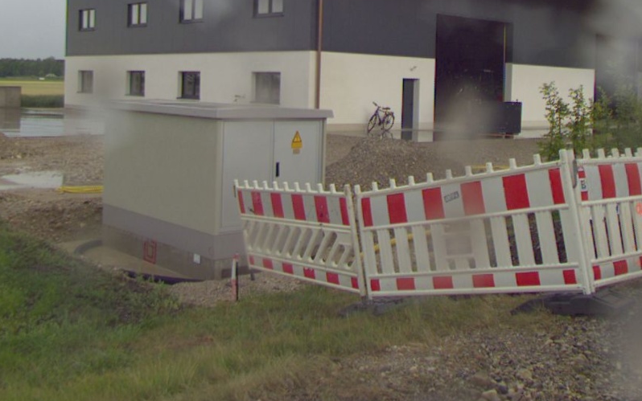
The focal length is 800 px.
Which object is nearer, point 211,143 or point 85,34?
point 211,143

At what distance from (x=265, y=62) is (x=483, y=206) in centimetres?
2670

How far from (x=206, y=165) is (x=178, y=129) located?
32.1 inches

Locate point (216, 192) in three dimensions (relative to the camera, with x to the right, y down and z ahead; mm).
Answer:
(-1346, -104, 10285)

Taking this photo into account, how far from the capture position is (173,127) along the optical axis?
11.0m

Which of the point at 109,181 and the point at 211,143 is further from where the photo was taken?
the point at 109,181

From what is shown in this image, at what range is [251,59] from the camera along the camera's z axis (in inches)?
1300

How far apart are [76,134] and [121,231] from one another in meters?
12.9

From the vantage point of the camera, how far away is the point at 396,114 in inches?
1330

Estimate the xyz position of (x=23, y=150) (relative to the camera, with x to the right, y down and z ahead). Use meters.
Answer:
(-7.51, -1.19, 19.91)

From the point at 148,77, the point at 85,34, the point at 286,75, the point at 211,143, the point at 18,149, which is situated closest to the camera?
the point at 211,143

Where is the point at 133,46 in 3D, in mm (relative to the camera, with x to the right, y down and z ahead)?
(-9674, -7615, 40194)

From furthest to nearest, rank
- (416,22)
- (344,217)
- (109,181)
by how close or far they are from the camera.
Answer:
(416,22) → (109,181) → (344,217)

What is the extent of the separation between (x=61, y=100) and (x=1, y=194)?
39.1m

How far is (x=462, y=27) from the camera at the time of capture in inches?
2791

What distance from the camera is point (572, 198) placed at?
5.88 metres

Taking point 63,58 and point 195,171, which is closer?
point 195,171

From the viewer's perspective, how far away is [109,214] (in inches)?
493

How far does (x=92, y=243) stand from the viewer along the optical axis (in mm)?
12728

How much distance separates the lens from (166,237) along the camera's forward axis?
11.3 m

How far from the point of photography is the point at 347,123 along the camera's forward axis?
1262 inches

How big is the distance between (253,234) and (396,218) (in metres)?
3.91

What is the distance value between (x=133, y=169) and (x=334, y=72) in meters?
20.1
